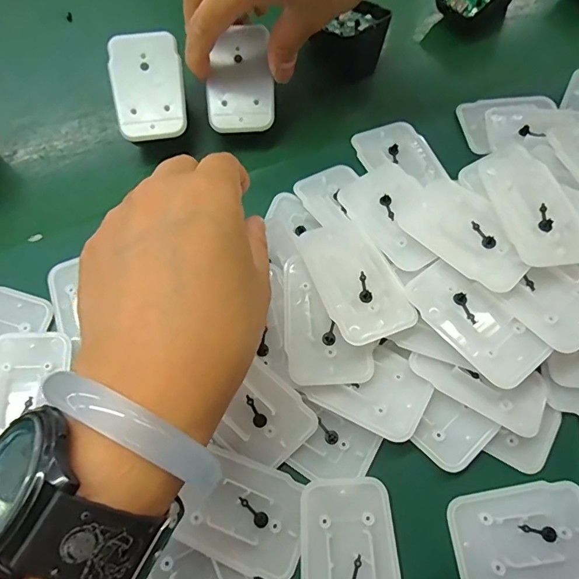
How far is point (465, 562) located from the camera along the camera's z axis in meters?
0.213

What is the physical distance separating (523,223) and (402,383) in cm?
10.0

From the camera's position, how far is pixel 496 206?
0.238 metres

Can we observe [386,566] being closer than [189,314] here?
No

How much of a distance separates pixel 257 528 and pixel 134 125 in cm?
24.1

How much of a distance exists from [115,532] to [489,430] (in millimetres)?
181

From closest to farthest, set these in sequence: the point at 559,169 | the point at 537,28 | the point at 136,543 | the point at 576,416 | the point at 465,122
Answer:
the point at 136,543 < the point at 576,416 < the point at 559,169 < the point at 465,122 < the point at 537,28

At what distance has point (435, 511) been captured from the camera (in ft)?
0.724

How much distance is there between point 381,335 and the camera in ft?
0.737

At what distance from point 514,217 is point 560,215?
1.00 inches

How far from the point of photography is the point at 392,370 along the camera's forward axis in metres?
0.236

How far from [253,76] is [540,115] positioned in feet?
0.616

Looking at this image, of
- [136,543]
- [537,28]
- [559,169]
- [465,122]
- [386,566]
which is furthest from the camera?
[537,28]

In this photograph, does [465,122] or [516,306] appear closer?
[516,306]

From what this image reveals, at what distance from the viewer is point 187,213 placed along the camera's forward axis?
161mm

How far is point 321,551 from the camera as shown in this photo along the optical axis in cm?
21.0

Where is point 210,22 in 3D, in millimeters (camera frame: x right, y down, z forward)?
(-44, -149, 256)

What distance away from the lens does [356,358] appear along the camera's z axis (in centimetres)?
23.1

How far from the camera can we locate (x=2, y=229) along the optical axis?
29.1 cm

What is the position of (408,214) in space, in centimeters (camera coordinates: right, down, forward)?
(6.6, -4.1, 25.3)

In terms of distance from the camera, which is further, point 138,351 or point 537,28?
point 537,28

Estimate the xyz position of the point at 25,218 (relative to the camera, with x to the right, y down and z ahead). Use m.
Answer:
(-0.170, -0.046, 0.295)

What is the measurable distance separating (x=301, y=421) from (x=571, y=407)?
140 millimetres
